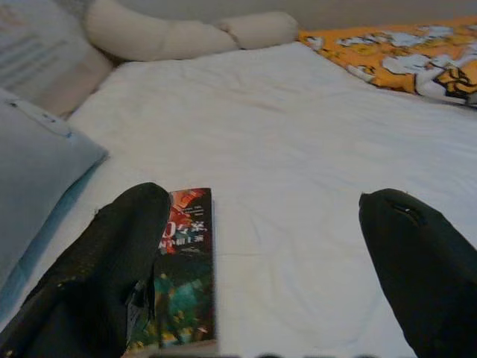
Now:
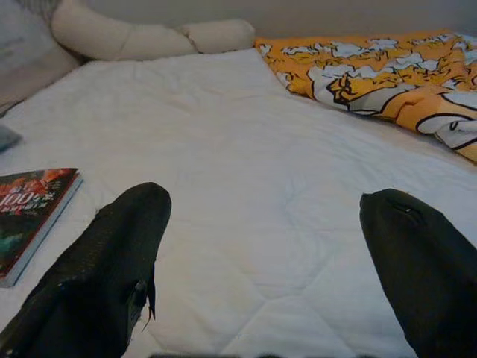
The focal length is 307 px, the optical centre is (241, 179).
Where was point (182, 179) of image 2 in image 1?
[333, 193]
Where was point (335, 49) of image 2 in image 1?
[391, 39]
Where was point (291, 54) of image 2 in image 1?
[348, 46]
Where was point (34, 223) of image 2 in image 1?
[205, 264]
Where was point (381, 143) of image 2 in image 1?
out of view
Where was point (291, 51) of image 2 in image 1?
[345, 42]
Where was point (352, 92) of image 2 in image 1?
[472, 84]
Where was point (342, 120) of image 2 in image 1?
[462, 115]
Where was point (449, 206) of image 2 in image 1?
out of view
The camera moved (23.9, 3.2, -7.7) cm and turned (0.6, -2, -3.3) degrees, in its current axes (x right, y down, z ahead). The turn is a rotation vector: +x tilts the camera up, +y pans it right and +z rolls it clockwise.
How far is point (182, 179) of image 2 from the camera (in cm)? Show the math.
Match in image 1: (333, 193)
Lens distortion: small
With the camera's turn undone = (333, 193) rotated by (-0.6, 2, 3.3) degrees = (344, 202)
Disparity in x = 344 - 182 = 162 px
Pixels from centre = 344 - 241 = 103 px
Depth = (focal length * move right - pixels from centre * move ahead) / disparity = (307 * 23.9 - 103 * (-7.7)) / 162 = (7337.3 - (-793.1)) / 162 = 8130.4 / 162 = 50.2 cm
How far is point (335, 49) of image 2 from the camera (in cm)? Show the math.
Match in image 1: (391, 39)
Lens distortion: small
With the camera's turn undone = (391, 39) rotated by (-0.6, 2, 3.3) degrees = (412, 50)
Disparity in x = 412 - 335 = 77 px
Pixels from centre = 412 - 241 = 171 px
Depth = (focal length * move right - pixels from centre * move ahead) / disparity = (307 * 23.9 - 171 * (-7.7)) / 77 = (7337.3 - (-1316.7)) / 77 = 8654 / 77 = 112.4 cm
